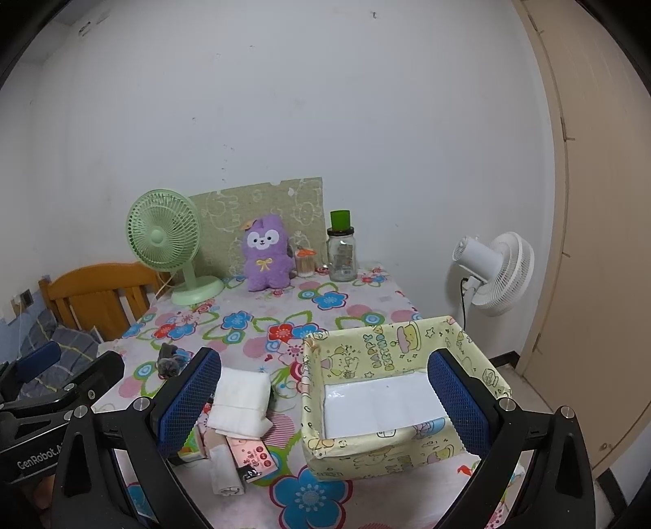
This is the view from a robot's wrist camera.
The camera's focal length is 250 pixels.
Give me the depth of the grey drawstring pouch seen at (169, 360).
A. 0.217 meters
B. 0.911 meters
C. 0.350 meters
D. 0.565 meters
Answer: C. 0.350 meters
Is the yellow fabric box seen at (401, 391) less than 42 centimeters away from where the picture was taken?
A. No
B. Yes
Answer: B. Yes
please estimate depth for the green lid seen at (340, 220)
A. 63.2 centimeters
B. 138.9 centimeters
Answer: A. 63.2 centimeters
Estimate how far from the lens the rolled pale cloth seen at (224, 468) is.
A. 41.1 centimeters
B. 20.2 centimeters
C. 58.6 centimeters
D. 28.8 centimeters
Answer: B. 20.2 centimeters
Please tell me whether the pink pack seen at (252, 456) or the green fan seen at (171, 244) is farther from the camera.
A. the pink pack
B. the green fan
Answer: B. the green fan
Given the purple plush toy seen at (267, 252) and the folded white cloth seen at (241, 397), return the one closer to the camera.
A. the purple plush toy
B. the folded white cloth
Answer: B. the folded white cloth
